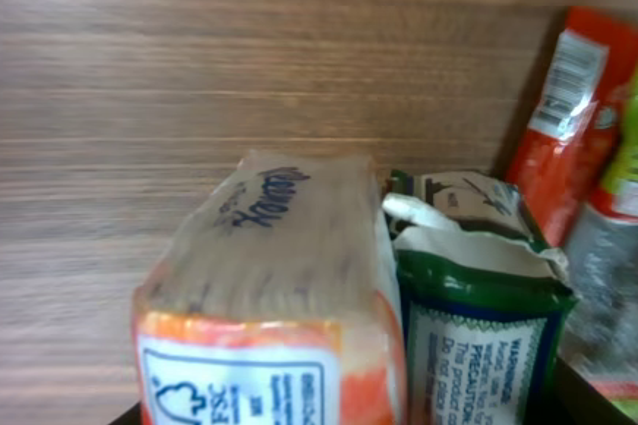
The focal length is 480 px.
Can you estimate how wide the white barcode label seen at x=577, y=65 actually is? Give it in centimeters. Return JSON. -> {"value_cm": 1.5}
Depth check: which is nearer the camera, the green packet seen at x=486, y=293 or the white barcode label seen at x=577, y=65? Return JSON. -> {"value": "green packet"}
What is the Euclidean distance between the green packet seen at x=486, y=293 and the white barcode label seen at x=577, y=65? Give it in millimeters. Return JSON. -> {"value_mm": 116}
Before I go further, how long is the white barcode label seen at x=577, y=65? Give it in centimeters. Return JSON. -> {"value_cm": 3.2}
